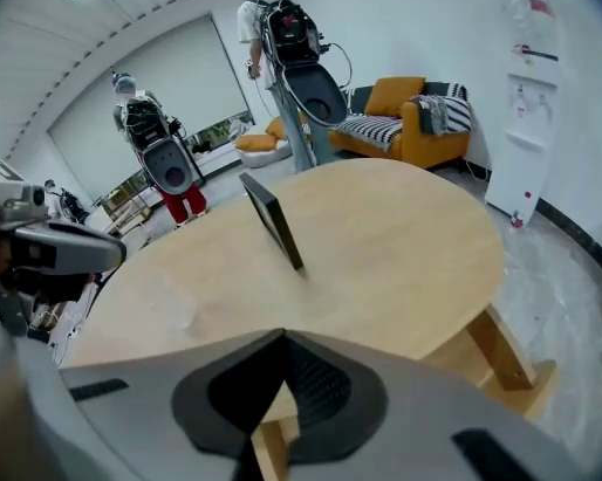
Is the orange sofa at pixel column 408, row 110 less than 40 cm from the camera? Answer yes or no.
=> no
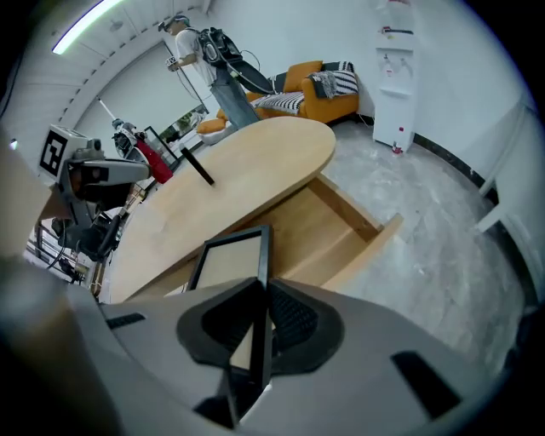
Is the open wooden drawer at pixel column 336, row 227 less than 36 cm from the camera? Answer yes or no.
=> yes
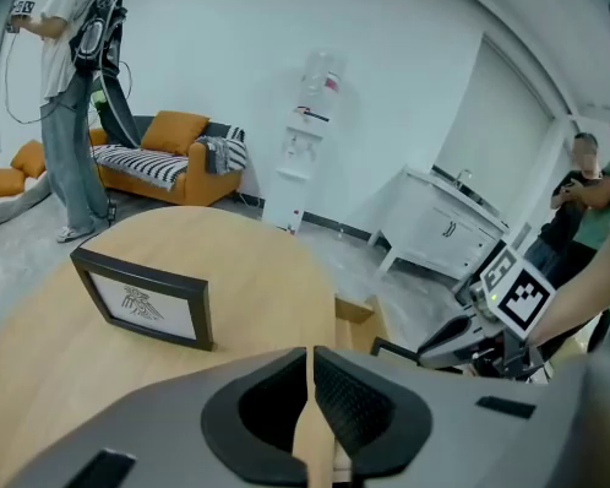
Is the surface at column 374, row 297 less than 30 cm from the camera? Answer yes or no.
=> no
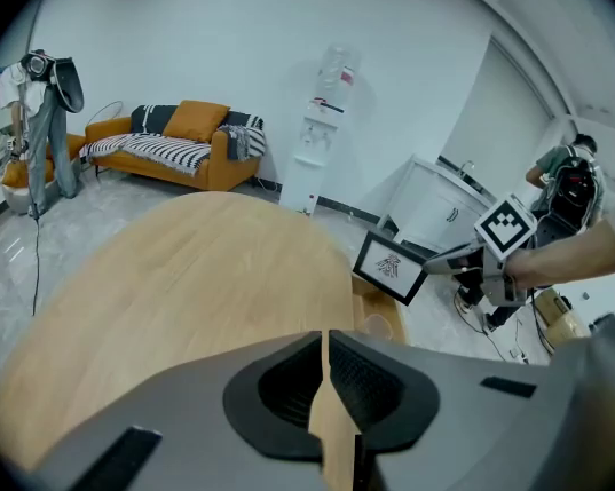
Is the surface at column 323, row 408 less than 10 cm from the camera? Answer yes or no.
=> no
